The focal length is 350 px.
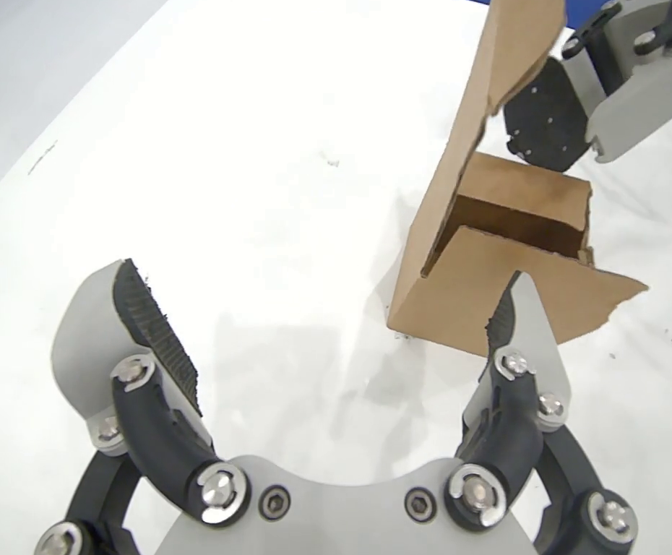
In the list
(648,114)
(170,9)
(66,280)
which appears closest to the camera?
(648,114)

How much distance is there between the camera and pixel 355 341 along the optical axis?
214 millimetres

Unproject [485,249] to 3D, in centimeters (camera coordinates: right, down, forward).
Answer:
(6.0, -1.1, 13.6)

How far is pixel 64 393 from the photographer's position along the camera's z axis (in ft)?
0.25

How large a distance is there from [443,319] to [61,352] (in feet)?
0.54

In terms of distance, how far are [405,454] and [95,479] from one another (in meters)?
0.15

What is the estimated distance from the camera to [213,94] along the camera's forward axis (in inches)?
11.71

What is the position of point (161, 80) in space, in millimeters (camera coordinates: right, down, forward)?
(-158, -177, 302)

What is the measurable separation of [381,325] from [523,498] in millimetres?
120

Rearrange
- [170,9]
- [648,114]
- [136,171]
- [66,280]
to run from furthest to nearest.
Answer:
[170,9]
[136,171]
[66,280]
[648,114]

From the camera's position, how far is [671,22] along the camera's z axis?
0.12 metres

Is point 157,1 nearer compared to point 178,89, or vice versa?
point 178,89

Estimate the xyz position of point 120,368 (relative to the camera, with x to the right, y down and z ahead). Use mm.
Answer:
(-48, 20, 77)

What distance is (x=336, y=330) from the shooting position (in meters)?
0.22

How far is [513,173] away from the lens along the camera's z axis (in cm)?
16.9

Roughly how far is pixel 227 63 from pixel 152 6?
1714mm

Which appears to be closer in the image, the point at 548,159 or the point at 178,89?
the point at 548,159

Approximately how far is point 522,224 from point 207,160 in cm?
22.7

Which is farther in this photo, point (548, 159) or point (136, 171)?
point (136, 171)

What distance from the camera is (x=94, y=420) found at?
3.08 inches

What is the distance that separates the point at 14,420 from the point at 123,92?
10.40 inches

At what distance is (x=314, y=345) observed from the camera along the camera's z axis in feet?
0.70

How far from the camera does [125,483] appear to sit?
0.260 ft
